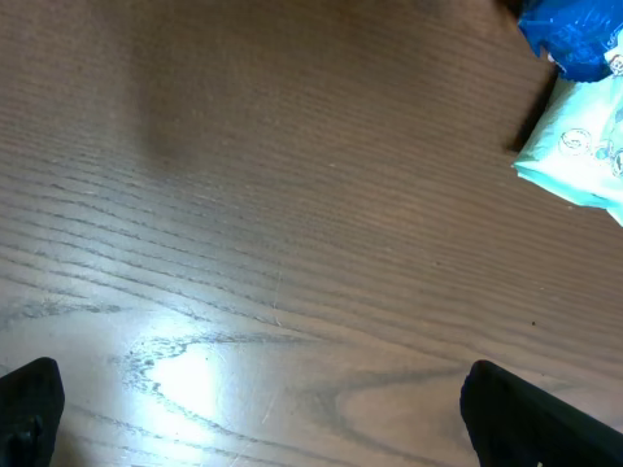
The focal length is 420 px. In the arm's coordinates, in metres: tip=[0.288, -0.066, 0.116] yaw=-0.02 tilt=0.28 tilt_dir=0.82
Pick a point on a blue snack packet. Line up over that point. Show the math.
Blue snack packet: pixel (596, 33)
Spot straight below the gripper: (211, 239)
Offset right in the picture: about 0.169 m
Offset up in the picture: about 0.099 m
Picture right, in the arm's axes = (cos(yaw), sin(yaw)) = (cos(-0.02), sin(-0.02)) = (1.000, -0.020)
Picture up, in the arm's axes = (-sin(yaw), cos(yaw)) = (0.020, 1.000)
Move = offset right * picture right + offset up * picture up = 0.169 * (1.000, -0.020) + 0.099 * (0.020, 1.000) = (0.171, 0.096) m
New position = tip + move = (0.288, -0.066) + (0.171, 0.096) = (0.459, 0.030) m
Distance to move = sqrt(0.171^2 + 0.096^2) = 0.196 m
Lined up already (within 0.02 m)? 0.196 >= 0.02, so no
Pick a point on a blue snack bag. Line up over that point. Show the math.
Blue snack bag: pixel (589, 156)
Spot straight below the gripper: (211, 239)
Offset right in the picture: about 0.186 m
Offset up in the picture: about 0.045 m
Picture right, in the arm's axes = (cos(yaw), sin(yaw)) = (cos(-0.02), sin(-0.02)) = (1.000, -0.020)
Picture up, in the arm's axes = (-sin(yaw), cos(yaw)) = (0.020, 1.000)
Move = offset right * picture right + offset up * picture up = 0.186 * (1.000, -0.020) + 0.045 * (0.020, 1.000) = (0.187, 0.041) m
New position = tip + move = (0.288, -0.066) + (0.187, 0.041) = (0.475, -0.025) m
Distance to move = sqrt(0.187^2 + 0.041^2) = 0.191 m
Lined up already (within 0.02 m)? 0.191 >= 0.02, so no
